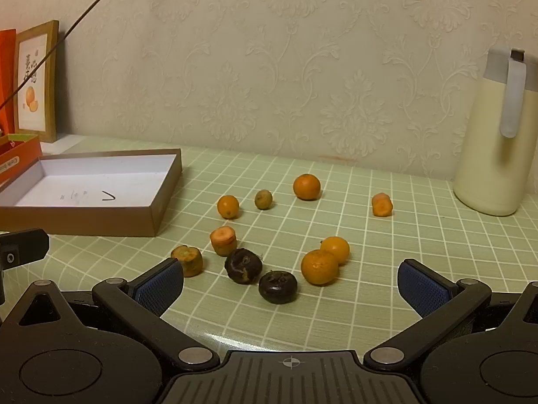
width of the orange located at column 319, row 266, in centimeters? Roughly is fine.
About 4cm
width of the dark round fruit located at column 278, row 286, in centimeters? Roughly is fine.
About 4cm
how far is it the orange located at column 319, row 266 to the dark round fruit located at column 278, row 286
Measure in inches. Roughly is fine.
About 2in
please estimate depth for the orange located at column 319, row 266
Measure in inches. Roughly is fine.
About 13in
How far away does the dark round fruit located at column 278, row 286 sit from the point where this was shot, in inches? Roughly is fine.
About 12in
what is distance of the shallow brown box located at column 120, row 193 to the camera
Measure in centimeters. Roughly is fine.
About 50cm
